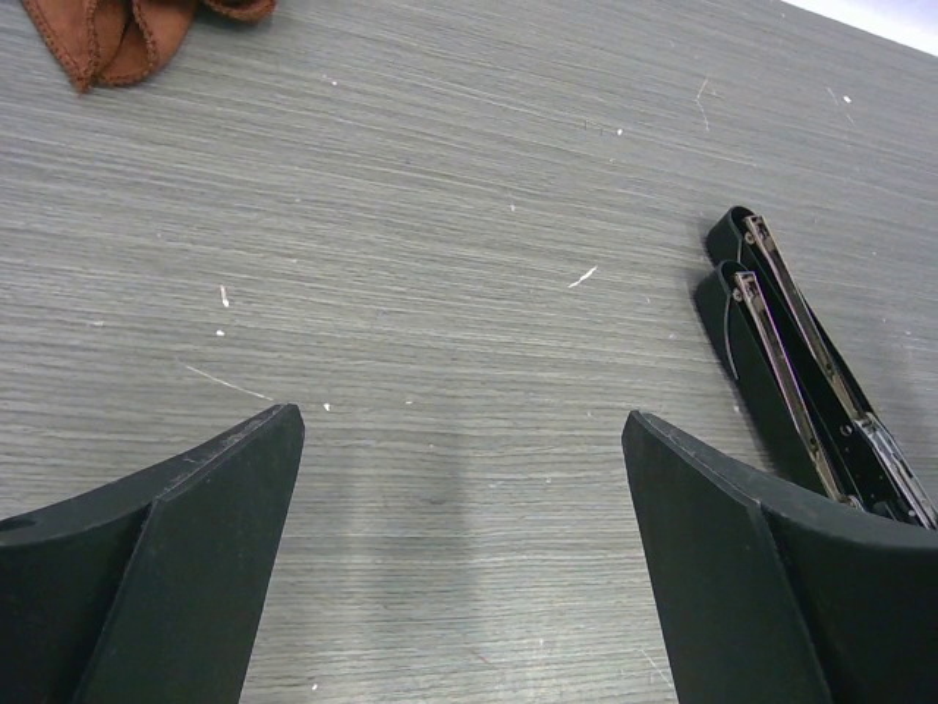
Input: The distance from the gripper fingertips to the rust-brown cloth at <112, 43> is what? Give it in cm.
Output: Looks like 25.8 centimeters.
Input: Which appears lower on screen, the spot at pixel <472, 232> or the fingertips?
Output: In the image, the fingertips appear lower than the spot at pixel <472, 232>.
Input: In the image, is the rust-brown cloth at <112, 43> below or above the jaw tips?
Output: In the image, the rust-brown cloth at <112, 43> is above the jaw tips.
